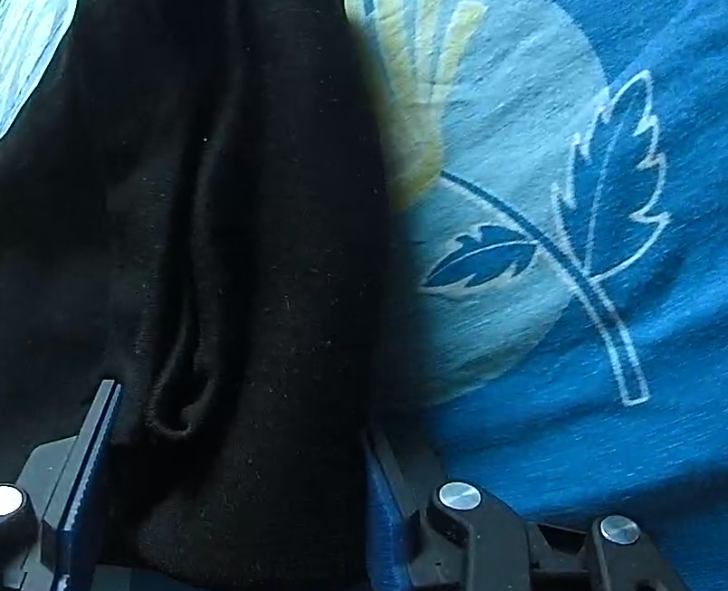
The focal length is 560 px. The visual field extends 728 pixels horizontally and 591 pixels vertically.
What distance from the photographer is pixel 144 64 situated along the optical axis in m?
0.122

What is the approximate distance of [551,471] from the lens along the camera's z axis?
0.274 feet

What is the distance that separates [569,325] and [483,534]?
0.117ft

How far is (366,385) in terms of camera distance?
10.1 centimetres

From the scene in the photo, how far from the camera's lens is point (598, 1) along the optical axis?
91 mm

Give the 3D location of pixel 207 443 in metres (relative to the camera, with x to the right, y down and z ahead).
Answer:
(-0.029, 0.029, 0.101)

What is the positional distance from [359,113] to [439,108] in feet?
0.060

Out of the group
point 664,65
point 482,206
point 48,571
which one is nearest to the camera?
point 48,571

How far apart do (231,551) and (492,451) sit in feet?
0.163

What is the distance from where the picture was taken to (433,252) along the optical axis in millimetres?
109

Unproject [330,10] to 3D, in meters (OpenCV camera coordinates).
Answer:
(-0.005, -0.067, 0.119)

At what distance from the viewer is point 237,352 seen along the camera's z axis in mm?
103

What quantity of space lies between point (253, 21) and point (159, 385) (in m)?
0.085

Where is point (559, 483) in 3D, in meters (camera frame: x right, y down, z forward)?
(0.033, 0.030, 0.082)

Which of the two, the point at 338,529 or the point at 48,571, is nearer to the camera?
the point at 48,571

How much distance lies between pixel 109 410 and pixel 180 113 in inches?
2.68

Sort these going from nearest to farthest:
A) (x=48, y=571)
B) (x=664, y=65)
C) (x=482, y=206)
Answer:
1. (x=48, y=571)
2. (x=664, y=65)
3. (x=482, y=206)

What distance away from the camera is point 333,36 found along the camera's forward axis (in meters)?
0.115

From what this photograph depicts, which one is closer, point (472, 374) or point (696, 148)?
point (696, 148)

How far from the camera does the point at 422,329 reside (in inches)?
4.23

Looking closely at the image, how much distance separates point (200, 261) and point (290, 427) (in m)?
0.038

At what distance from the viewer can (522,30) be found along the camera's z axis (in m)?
0.103

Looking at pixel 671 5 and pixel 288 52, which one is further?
pixel 288 52
